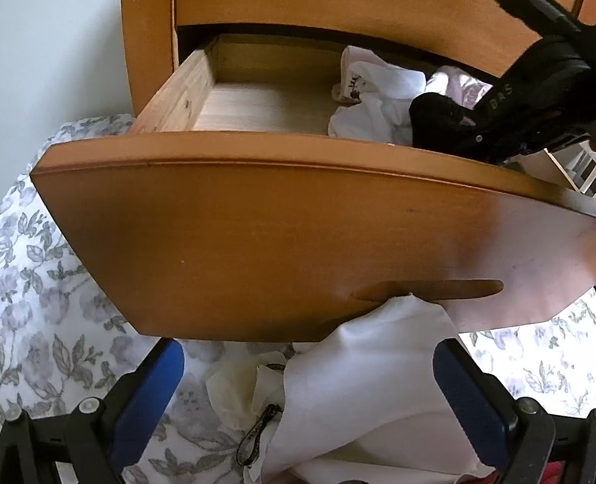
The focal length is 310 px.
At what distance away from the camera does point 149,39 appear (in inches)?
7.95

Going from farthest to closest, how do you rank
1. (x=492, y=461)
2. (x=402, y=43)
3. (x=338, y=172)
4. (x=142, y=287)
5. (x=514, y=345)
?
(x=514, y=345)
(x=402, y=43)
(x=142, y=287)
(x=338, y=172)
(x=492, y=461)

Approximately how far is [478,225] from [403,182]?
0.048 metres

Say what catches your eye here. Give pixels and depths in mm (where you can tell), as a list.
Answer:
- wooden drawer (257, 237): 116 mm
- white garment (372, 391): 164 mm
- black cloth (433, 109): 222 mm
- floral bedspread (18, 311)

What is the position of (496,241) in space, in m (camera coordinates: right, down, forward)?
(0.094, -0.001, 0.124)

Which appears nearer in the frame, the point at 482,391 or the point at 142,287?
the point at 482,391

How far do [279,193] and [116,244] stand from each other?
0.074 meters

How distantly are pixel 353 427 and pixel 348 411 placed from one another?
0.48 inches

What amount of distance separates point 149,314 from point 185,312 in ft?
0.085

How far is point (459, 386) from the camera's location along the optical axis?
0.271ft

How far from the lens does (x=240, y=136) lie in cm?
9.2

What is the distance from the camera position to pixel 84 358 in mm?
277

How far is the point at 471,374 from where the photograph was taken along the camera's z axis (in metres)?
0.079

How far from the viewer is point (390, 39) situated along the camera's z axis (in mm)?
222

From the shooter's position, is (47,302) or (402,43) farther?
(47,302)

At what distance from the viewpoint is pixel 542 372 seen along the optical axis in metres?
0.317

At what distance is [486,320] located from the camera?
0.666 feet

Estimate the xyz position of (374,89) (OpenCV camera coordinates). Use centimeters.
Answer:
(7.0, -14.2, 25.3)
